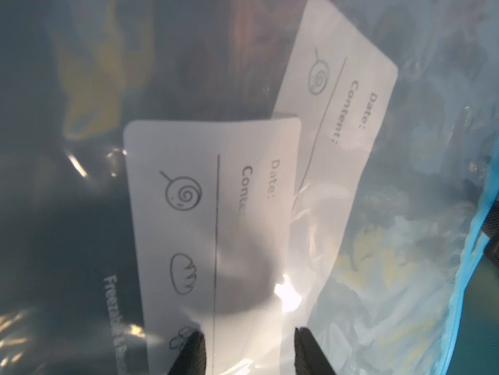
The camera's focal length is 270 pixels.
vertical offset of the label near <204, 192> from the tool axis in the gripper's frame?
Up: 5.1 cm.

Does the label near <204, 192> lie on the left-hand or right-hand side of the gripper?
Left.

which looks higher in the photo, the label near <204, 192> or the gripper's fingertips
The label near <204, 192>.

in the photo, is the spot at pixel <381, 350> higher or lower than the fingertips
Lower.

